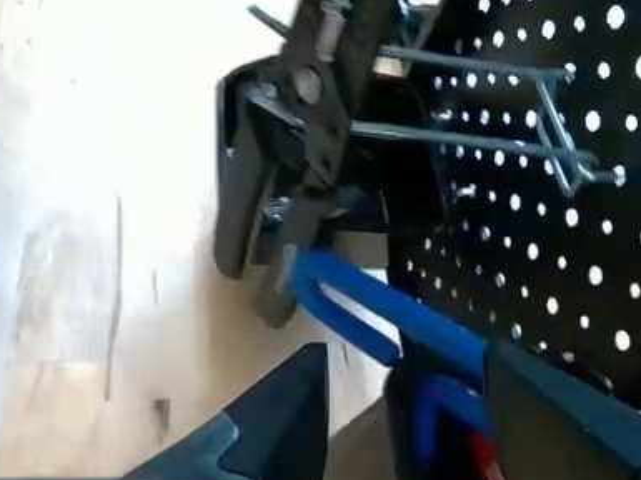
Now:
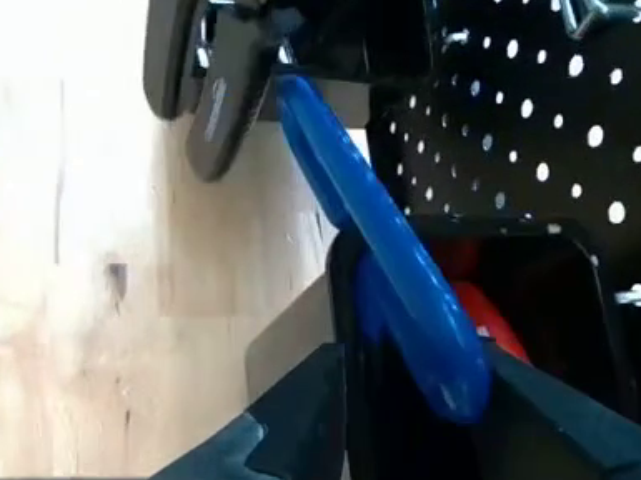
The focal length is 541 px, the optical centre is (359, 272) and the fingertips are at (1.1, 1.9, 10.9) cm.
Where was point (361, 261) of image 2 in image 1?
[419, 389]
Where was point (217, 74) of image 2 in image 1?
[288, 238]
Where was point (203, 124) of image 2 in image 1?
[274, 280]
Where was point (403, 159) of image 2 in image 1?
[422, 294]
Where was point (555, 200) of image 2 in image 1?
[566, 331]
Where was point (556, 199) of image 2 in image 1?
[567, 329]
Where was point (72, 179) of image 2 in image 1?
[124, 325]
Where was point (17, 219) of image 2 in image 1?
[74, 360]
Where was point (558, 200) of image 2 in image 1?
[569, 331]
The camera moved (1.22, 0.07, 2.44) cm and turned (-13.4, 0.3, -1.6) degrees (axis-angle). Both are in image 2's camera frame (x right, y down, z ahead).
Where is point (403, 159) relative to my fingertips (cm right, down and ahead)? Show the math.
In image 1: (422, 294)
Lens distortion: small
With the camera's turn undone = (422, 294) rotated by (13.4, -0.3, 1.6) degrees = (421, 168)
Parallax in x = 421 - 403 = 18 px
Pixels from centre = 421 - 359 = 62 px
Depth = (focal length · move right - pixels from centre · move ahead) / parallax = (541 · 1.22 - 62 · 2.44) / 18 = (660.02 - 151.28) / 18 = 508.74 / 18 = 28.3 cm
Right of the camera = (x - centre x) · depth / focal length = (403 - 359) · 28.3 / 541 = 2.3 cm
Down from the camera = (y - centre y) · depth / focal length = (159 - 272) · 28.3 / 541 = -5.9 cm
Offset = (right, down, depth) - fingertips = (2.3, -5.9, 28.3) - (1.1, 1.9, 10.9) = (1.2, -7.8, 17.4) cm
Between the fingers? no
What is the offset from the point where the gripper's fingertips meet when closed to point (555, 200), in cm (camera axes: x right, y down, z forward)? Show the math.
In image 1: (566, 331)
Lens distortion: small
With the camera's turn undone = (566, 331) rotated by (13.4, -0.3, 1.6) degrees = (563, 210)
Parallax in y = 210 - 200 = 10 px
Pixels from centre = 210 - 272 = -62 px
Depth = (focal length · move down - pixels from centre · move ahead) / parallax = (541 · 0.07 - (-62) · 2.44) / 10 = (37.87 - (-151.28)) / 10 = 189.15 / 10 = 18.9 cm
Right of the camera = (x - centre x) · depth / focal length = (555 - 359) · 18.9 / 541 = 6.8 cm
Down from the camera = (y - centre y) · depth / focal length = (200 - 272) · 18.9 / 541 = -2.5 cm
Offset = (right, down, depth) - fingertips = (6.8, -2.5, 18.9) - (1.1, 1.9, 10.9) = (5.7, -4.4, 8.0) cm
Between the fingers? no
